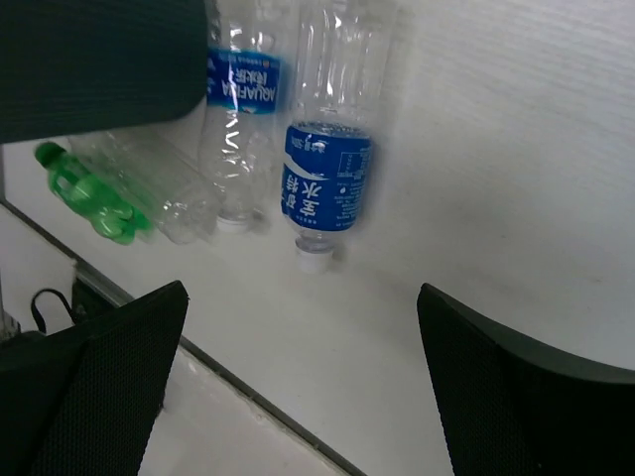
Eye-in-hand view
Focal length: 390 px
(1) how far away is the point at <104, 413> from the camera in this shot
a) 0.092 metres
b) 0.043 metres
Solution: a
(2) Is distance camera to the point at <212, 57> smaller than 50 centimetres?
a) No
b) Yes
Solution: b
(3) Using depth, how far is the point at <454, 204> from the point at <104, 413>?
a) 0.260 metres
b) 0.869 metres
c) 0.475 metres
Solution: a
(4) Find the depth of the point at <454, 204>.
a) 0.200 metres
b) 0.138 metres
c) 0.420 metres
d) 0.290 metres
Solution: d
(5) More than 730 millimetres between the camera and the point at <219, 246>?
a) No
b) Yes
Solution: a
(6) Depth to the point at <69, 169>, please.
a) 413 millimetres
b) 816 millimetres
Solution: a
